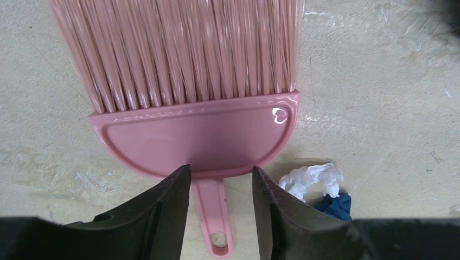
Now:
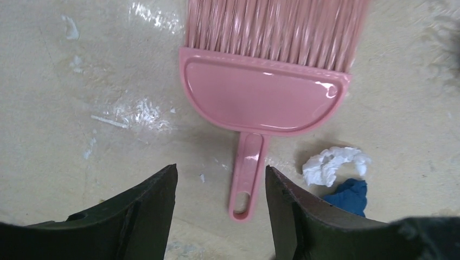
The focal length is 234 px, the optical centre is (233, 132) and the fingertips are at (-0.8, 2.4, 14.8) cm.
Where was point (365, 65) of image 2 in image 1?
[306, 67]
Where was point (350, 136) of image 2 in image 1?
[315, 150]
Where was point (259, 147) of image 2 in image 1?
[215, 189]
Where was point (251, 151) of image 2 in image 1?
[208, 194]
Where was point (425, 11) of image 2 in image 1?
out of view
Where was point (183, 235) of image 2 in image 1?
out of view
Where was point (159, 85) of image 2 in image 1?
[85, 154]
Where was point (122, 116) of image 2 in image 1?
[66, 188]
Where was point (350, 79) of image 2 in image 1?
[296, 97]
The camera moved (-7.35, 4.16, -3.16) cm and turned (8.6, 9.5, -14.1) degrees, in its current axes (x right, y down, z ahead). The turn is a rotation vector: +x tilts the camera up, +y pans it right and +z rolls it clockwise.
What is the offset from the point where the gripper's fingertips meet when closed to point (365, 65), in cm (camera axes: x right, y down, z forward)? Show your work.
In image 1: (306, 67)
Lens distortion: small
Without the rotation = (306, 67) rotated by (-8.6, -9.5, 14.1) degrees = (273, 119)
Parallax in x = 273 - 365 = -92 px
Pixels from centre = 273 - 233 = 40 px
Depth = (focal length × move right - pixels from centre × move ahead) / parallax = (234 × (-7.35) - 40 × (-3.16)) / (-92) = (-1719.9 - (-126.4)) / (-92) = -1593.5 / (-92) = 17.3 cm
Right of the camera = (x - centre x) × depth / focal length = (365 - 233) × 17.3 / 234 = 9.8 cm
Down from the camera = (y - centre y) × depth / focal length = (65 - 132) × 17.3 / 234 = -5.0 cm
Offset = (right, down, depth) - fingertips = (9.8, -5.0, 17.3) - (-0.8, 2.4, 14.8) = (10.6, -7.4, 2.5) cm
If I closed now, would that point be between the fingertips? no
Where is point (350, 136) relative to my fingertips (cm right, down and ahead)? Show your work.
In image 1: (315, 150)
Lens distortion: small
Without the rotation = (315, 150) rotated by (-8.6, -9.5, 14.1) degrees = (265, 199)
Parallax in x = 265 - 350 = -85 px
Pixels from centre = 265 - 233 = 32 px
Depth = (focal length × move right - pixels from centre × move ahead) / parallax = (234 × (-7.35) - 32 × (-3.16)) / (-85) = (-1719.9 - (-101.12)) / (-85) = -1618.78 / (-85) = 19.0 cm
Right of the camera = (x - centre x) × depth / focal length = (350 - 233) × 19.0 / 234 = 9.5 cm
Down from the camera = (y - centre y) × depth / focal length = (136 - 132) × 19.0 / 234 = 0.3 cm
Offset = (right, down, depth) - fingertips = (9.5, 0.3, 19.0) - (-0.8, 2.4, 14.8) = (10.3, -2.1, 4.2) cm
If I closed now, would that point be between the fingertips? no
